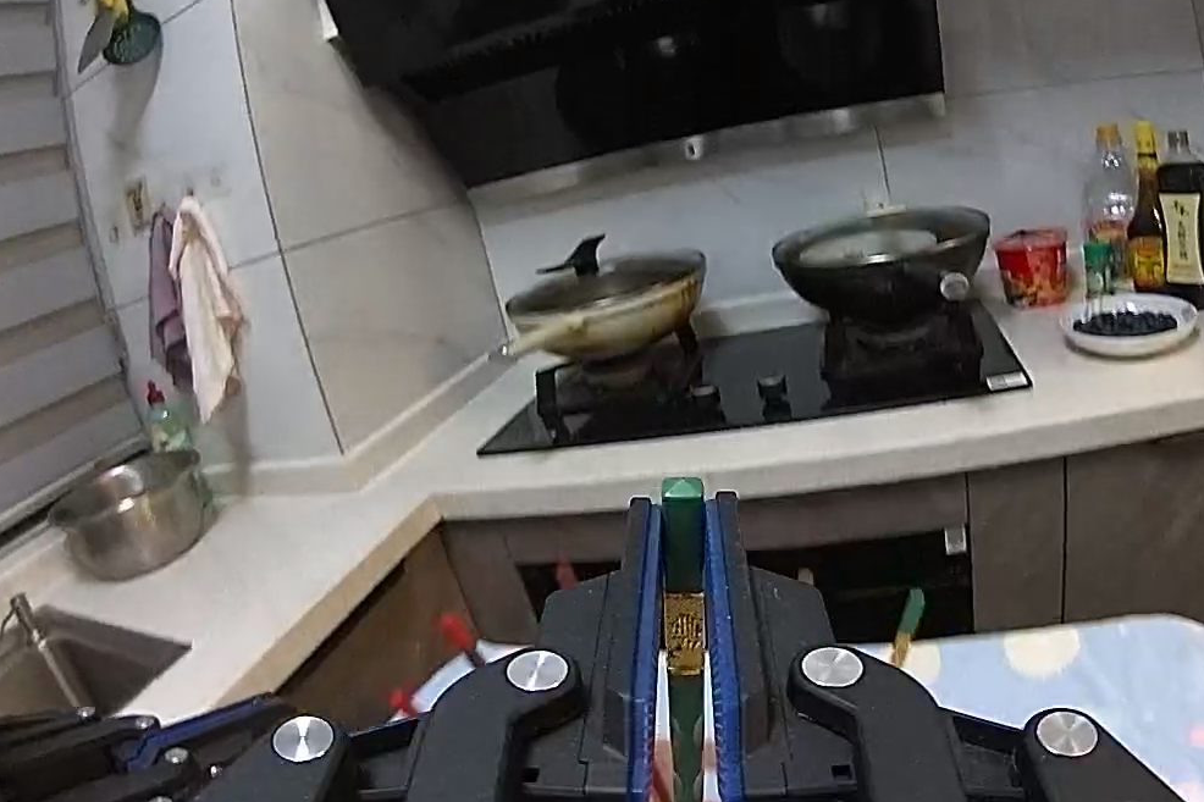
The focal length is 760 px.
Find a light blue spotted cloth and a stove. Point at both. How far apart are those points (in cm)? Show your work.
Light blue spotted cloth: at (1172, 686), depth ≈ 42.8 cm
Stove: at (819, 366), depth ≈ 110.8 cm
Difference in the image plane ≈ 26.6 cm
Depth difference = 110.8 - 42.8 = 68.0 cm
Distance = sqrt(difference in the image plane^2 + depth difference^2) = sqrt(26.6^2 + 68.0^2) = 73.0 cm
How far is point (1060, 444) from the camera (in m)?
0.762
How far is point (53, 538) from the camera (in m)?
0.827
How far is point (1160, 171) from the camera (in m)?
0.953
